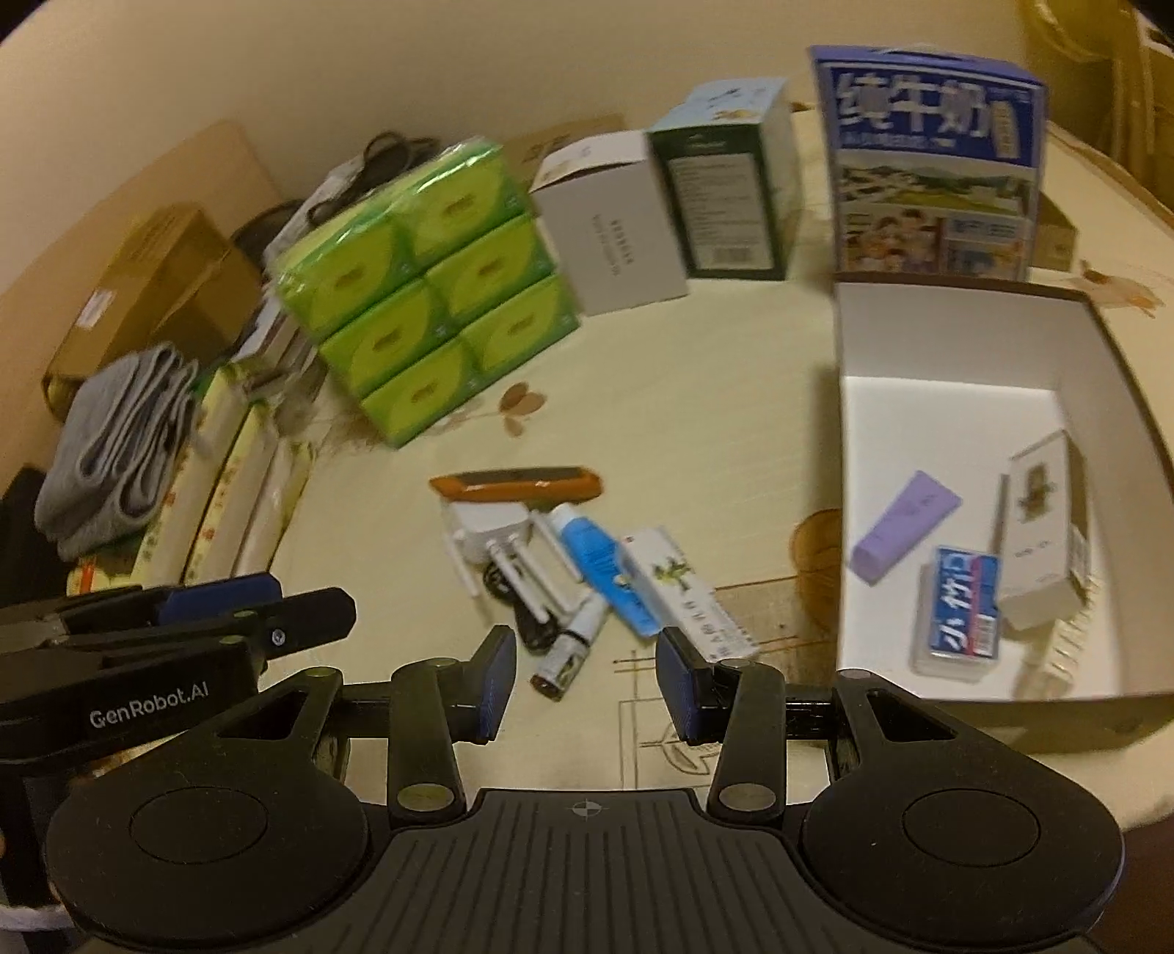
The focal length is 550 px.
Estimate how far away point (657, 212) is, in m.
0.534
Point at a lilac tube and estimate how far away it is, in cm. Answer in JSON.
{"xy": [905, 525], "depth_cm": 35.1}
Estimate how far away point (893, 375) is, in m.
0.446
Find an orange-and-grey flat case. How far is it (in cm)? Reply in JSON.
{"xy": [514, 481], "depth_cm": 46.3}
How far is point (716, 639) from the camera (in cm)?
33.8
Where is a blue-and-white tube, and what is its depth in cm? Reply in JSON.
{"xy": [593, 551], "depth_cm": 42.5}
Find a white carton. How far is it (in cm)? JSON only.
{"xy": [1041, 529], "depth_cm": 26.6}
